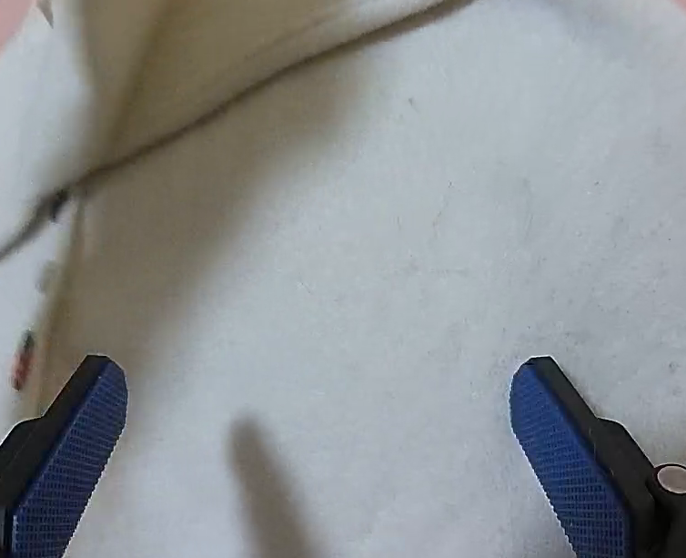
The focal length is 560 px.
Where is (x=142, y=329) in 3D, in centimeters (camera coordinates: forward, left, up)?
(17.3, 6.4, -1.7)

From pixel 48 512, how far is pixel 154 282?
11.1 cm

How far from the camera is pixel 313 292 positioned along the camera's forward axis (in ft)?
0.483

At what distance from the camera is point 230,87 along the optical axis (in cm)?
18.5

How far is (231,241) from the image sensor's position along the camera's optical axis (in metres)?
0.167

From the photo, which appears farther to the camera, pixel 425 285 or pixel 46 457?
pixel 425 285

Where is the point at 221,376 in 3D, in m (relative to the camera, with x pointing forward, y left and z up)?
(0.152, 0.033, -0.027)

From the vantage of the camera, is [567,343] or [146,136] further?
[146,136]

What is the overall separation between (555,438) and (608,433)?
0.41 inches

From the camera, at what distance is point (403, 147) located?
0.148 metres

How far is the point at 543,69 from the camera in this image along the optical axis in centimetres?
13.1

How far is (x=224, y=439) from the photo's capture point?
144 millimetres

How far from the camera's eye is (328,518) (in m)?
0.123

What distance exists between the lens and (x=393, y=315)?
5.27 inches

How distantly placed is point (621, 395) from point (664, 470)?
0.097 ft

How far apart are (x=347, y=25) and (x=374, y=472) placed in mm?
134

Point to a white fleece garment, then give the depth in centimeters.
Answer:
(408, 197), 14.2 centimeters

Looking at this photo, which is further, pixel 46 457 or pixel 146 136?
pixel 146 136
